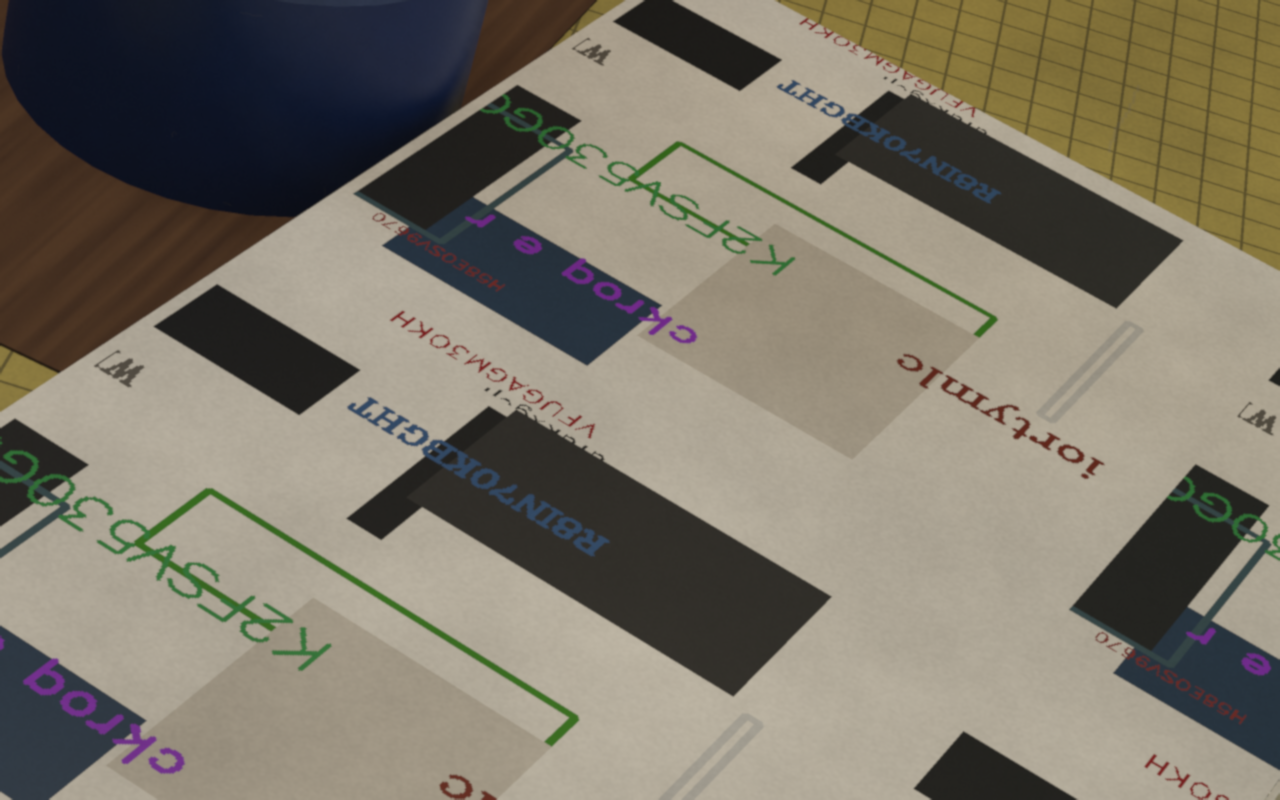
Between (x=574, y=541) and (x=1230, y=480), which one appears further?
(x=1230, y=480)

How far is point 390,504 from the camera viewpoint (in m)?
0.454

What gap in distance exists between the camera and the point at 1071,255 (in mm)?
544

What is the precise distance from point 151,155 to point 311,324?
0.055 meters

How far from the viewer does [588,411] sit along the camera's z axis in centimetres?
48.1

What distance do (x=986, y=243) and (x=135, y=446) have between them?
0.515ft

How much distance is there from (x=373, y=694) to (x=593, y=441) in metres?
0.066

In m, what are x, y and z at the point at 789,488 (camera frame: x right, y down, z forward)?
(0.021, 0.013, 0.478)

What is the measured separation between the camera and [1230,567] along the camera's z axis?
48.9cm

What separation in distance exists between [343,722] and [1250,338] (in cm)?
18.8

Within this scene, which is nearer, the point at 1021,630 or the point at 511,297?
the point at 1021,630

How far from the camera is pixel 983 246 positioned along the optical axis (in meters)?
0.540

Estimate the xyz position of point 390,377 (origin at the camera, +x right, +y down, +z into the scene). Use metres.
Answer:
(-0.036, -0.003, 0.476)

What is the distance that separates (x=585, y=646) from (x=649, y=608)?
1.3 cm

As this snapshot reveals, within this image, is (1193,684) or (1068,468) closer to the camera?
(1193,684)

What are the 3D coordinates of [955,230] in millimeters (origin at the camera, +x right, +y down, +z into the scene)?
(51, -28, 542)

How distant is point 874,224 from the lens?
53.7cm

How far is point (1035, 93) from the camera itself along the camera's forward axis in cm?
61.5

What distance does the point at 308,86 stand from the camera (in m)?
0.512

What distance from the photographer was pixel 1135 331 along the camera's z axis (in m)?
0.532

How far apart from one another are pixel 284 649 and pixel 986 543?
110 mm
